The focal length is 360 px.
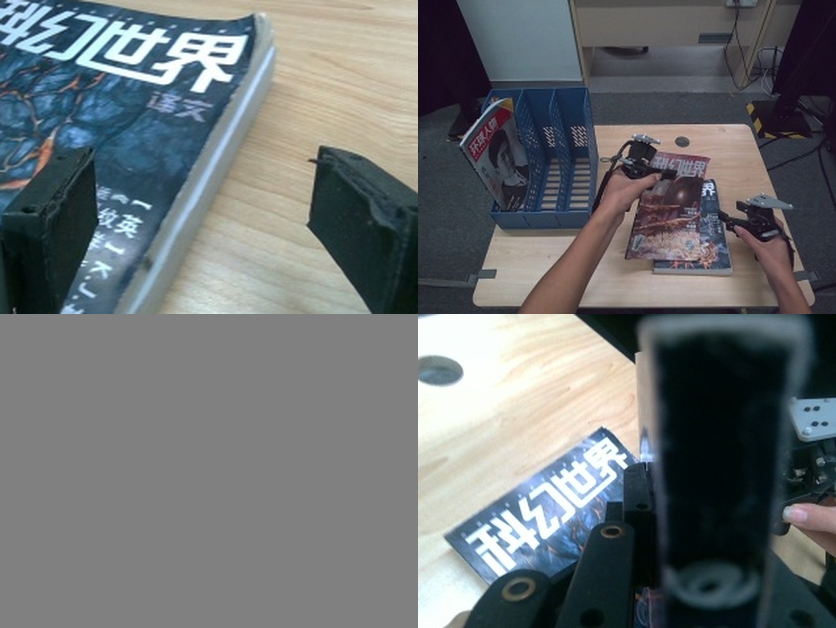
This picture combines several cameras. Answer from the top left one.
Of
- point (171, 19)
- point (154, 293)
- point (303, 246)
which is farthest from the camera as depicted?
point (171, 19)

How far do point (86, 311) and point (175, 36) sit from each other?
135mm

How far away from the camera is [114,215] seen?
123mm

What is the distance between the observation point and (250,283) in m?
0.135

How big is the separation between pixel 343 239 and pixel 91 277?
0.242 feet

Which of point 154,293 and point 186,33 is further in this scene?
point 186,33

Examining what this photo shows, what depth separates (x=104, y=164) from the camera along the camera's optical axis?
0.137m

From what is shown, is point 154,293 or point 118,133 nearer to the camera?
point 154,293

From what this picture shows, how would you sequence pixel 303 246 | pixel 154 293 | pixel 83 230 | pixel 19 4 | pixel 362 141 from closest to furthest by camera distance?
pixel 83 230, pixel 154 293, pixel 303 246, pixel 362 141, pixel 19 4

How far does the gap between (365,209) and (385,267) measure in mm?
12

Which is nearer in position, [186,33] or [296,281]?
[296,281]

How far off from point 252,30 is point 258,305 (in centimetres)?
11.9

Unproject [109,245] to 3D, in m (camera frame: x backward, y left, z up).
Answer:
(-0.116, 0.033, -0.029)

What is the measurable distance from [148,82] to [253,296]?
0.101m

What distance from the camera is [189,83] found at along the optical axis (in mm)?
160

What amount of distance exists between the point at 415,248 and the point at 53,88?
158mm

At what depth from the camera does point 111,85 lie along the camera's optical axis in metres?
0.166

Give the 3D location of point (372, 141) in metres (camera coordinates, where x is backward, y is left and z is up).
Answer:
(-0.172, -0.074, 0.007)

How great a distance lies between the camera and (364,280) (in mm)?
82

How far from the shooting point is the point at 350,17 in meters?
0.231

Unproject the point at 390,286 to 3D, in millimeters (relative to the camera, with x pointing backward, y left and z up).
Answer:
(-74, -35, -25)

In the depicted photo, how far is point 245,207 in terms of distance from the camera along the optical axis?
154 millimetres

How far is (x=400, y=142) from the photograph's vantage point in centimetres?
17.1
